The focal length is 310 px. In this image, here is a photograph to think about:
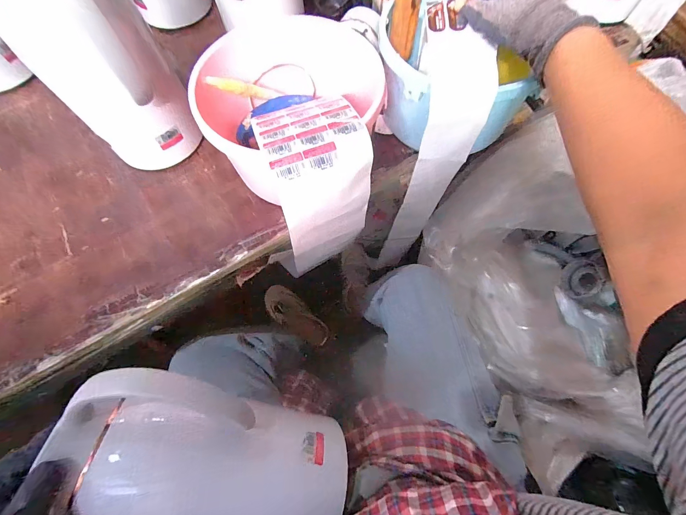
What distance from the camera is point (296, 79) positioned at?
467 mm

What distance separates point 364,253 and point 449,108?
2.170 feet

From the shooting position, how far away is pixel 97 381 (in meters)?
0.273

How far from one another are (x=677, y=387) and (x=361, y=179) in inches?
11.53

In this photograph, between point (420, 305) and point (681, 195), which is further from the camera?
point (420, 305)

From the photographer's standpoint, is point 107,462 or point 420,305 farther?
point 420,305

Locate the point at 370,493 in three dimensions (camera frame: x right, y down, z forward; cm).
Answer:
(3.0, 26.2, 34.1)

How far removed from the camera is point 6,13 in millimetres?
297

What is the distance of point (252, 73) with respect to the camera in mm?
442

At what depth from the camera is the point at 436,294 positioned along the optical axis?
0.525 metres

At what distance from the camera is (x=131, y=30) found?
13.64 inches

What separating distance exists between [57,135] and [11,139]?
0.068m

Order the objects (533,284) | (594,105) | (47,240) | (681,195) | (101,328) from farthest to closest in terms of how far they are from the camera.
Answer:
(533,284) > (47,240) > (101,328) > (594,105) > (681,195)

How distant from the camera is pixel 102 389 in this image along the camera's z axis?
27.5 centimetres

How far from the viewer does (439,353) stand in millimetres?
488

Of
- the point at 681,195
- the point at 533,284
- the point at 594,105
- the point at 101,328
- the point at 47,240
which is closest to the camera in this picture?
the point at 681,195

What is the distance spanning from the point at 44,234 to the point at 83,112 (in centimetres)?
19.1

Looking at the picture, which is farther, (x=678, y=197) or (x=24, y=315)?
(x=24, y=315)

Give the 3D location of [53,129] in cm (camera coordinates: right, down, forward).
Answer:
(-48.0, -21.3, 51.0)

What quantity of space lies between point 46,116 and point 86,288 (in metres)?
0.337

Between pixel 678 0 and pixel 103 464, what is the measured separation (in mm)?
1464

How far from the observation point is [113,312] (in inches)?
15.60

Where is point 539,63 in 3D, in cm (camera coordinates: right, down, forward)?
(19.3, -19.1, 30.2)
